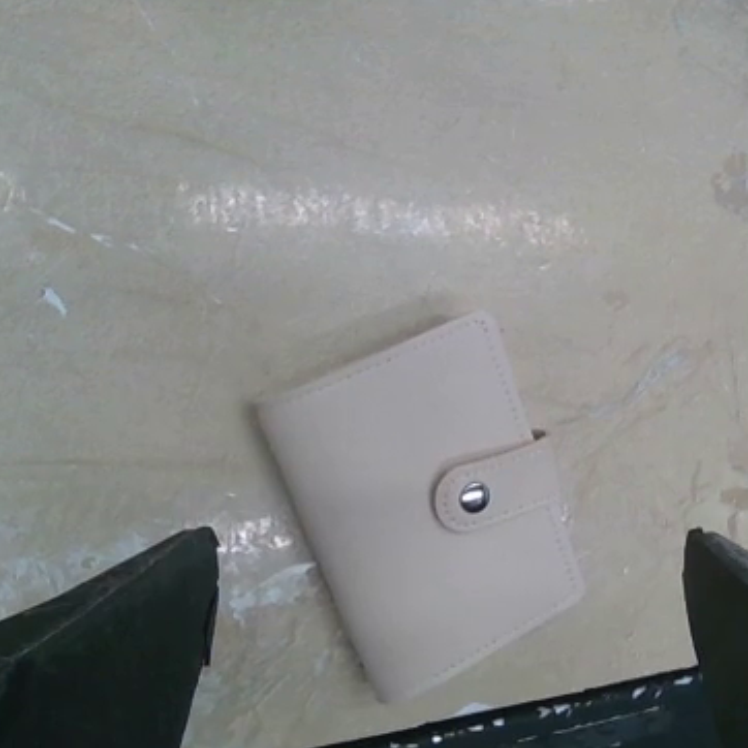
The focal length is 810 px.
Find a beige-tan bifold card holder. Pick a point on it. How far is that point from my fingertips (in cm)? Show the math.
Where the fingertips would meet: at (448, 542), depth ≈ 14.8 cm
Beige-tan bifold card holder: at (422, 480), depth ≈ 23.9 cm
Forward = object depth − fingertip depth = 23.9 − 14.8 = 9.1 cm
Right of the fingertips ≈ -1.3 cm
Down from the fingertips ≈ -0.3 cm
Total distance = √(forward² + right² + down²) = √(9.1² + (-1.3)² + (-0.3)²) = 9.2 cm
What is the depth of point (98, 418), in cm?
21.8
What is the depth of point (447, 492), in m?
0.240
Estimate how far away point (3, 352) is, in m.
0.207
